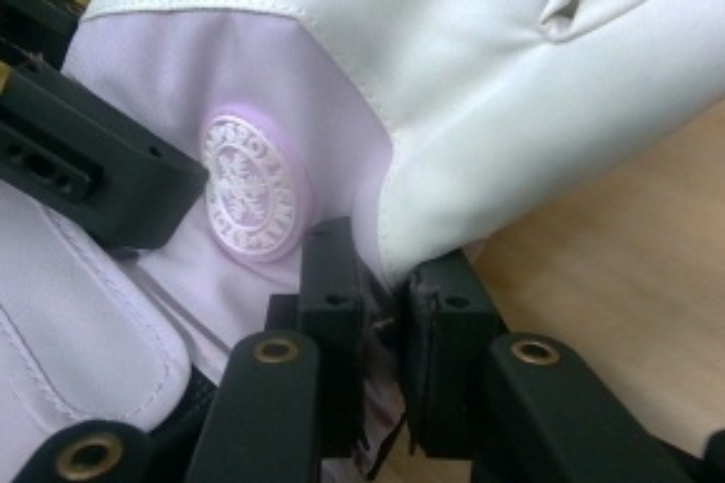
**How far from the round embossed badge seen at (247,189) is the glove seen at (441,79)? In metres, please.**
~0.038 metres

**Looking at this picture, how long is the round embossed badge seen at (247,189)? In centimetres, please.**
I'd put the round embossed badge seen at (247,189) at 2.6 centimetres.

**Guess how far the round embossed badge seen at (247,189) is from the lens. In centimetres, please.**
9.7 centimetres from the camera.

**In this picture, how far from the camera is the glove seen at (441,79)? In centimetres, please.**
The camera is 8.3 centimetres from the glove seen at (441,79).

